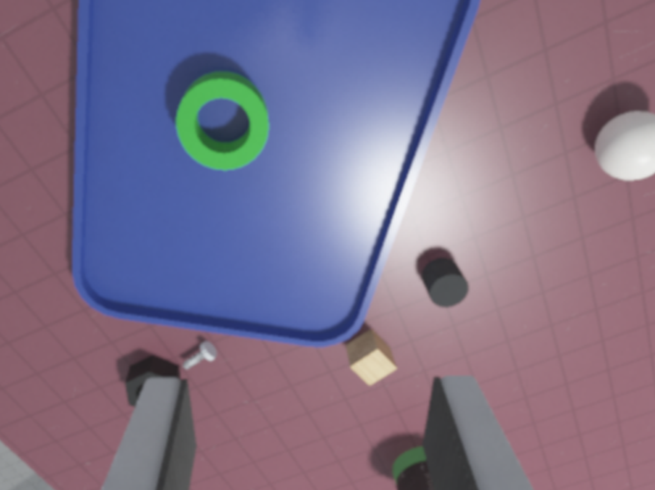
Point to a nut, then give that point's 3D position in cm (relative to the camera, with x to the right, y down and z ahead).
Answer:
[144,371], at (-13.7, 9.4, 40.4)

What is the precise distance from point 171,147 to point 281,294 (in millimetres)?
129

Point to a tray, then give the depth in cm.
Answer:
[325, 70], 32.9 cm

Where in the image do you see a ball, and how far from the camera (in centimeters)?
(634, 145), 33.8 centimeters

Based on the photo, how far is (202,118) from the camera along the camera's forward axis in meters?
0.33

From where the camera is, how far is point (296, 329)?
417 mm

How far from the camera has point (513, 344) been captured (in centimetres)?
45.0

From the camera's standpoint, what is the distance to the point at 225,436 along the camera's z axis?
0.47m

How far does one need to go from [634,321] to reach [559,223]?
0.12 metres

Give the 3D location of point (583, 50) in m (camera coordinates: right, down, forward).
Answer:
(0.147, -0.112, 0.344)

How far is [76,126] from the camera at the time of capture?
0.32 meters

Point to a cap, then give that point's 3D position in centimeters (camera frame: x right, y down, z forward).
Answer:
[444, 282], at (7.8, 2.6, 38.6)

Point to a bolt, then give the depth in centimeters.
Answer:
(205, 353), 40.6 centimeters

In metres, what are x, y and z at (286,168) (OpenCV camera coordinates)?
(-0.027, -0.048, 0.355)

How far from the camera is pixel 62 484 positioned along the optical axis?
479 mm

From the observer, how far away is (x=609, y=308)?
17.42 inches

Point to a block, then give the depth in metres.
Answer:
[370,357], 0.409 metres

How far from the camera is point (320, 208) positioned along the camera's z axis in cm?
37.1
